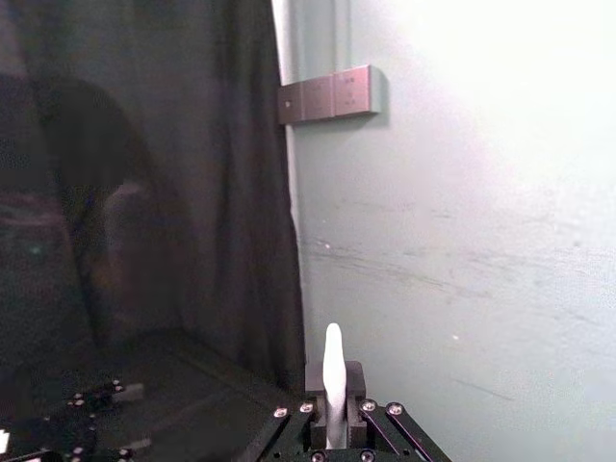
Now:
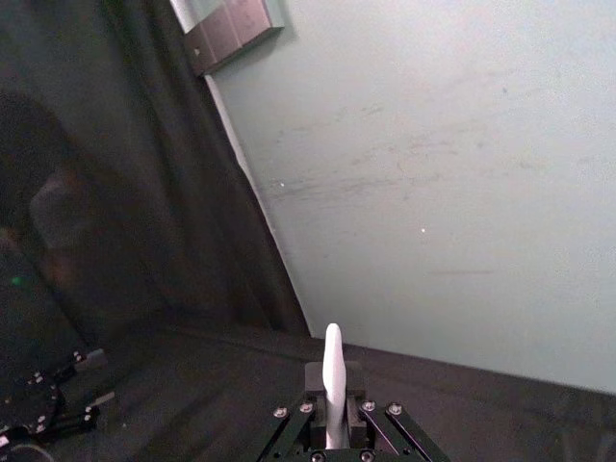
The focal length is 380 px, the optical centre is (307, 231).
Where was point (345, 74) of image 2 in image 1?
[425, 174]
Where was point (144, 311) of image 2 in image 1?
[160, 327]
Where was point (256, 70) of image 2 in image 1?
[338, 139]
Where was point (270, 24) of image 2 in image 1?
[369, 108]
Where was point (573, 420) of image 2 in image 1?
out of view
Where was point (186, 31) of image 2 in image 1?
[283, 83]
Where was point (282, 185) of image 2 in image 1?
[327, 246]
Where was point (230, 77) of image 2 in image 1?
[310, 135]
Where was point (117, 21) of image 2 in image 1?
[226, 57]
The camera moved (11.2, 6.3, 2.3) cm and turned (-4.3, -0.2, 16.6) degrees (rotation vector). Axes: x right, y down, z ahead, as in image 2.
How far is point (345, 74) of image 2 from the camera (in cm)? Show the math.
Match in image 1: (425, 174)
Lens distortion: small
Without the rotation = (425, 174) rotated by (4.3, 0.2, -16.6) degrees = (403, 112)
Shift in x = 403 - 345 = 58 px
Pixels from centre = 403 - 307 = 96 px
Depth = (focal length × move right - pixels from centre × move ahead) / shift = (380 × 11.2 - 96 × 2.3) / 58 = (4256 - 220.8) / 58 = 4035.2 / 58 = 69.6 cm
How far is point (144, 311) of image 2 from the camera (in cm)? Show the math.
Match in image 1: (160, 327)
Lens distortion: small
Without the rotation = (160, 327) rotated by (4.3, 0.2, -16.6) degrees = (193, 334)
Shift in x = 193 - 144 = 49 px
Pixels from centre = 193 - 307 = -114 px
Depth = (focal length × move right - pixels from centre × move ahead) / shift = (380 × 11.2 - (-114) × 2.3) / 49 = (4256 - (-262.2)) / 49 = 4518.2 / 49 = 92.2 cm
